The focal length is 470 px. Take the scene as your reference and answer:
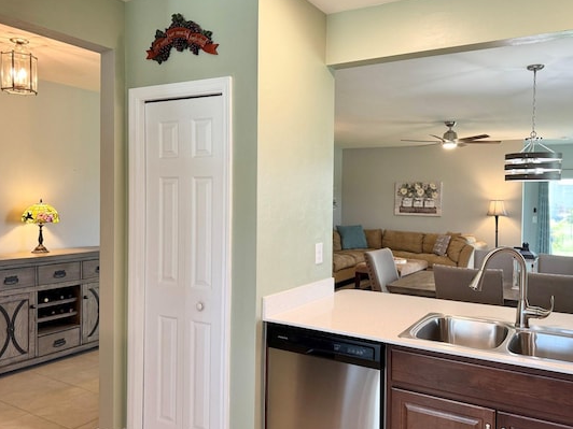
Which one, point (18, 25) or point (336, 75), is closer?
point (18, 25)

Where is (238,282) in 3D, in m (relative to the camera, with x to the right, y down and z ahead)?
(-0.23, 0.33, 2.31)

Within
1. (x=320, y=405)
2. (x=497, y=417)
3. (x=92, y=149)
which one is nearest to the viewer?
(x=497, y=417)

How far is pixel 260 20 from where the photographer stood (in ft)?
7.34

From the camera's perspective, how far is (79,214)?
15.9ft

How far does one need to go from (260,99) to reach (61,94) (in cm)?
323

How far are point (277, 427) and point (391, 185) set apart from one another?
705 cm

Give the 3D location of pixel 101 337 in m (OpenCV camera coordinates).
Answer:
(-1.06, 0.70, 2.74)

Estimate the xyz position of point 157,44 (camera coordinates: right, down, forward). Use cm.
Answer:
(-69, -92, 254)

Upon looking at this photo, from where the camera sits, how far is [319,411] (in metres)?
2.16

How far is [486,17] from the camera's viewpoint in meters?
2.31

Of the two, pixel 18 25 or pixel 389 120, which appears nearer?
pixel 18 25

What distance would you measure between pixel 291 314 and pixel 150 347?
0.84m

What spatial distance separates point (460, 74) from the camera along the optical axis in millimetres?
3854

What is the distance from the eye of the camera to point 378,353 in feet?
6.64

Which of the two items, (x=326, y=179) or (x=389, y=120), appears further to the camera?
(x=389, y=120)

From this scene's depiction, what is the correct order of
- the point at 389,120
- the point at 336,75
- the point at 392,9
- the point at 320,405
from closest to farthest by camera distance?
the point at 320,405
the point at 392,9
the point at 336,75
the point at 389,120

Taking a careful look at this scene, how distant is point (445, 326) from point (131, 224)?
1.76m

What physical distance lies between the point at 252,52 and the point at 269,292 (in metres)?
1.18

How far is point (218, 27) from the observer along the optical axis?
92.8 inches

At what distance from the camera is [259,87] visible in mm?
2234

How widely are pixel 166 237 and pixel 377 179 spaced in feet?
22.7

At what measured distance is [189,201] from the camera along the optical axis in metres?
2.46
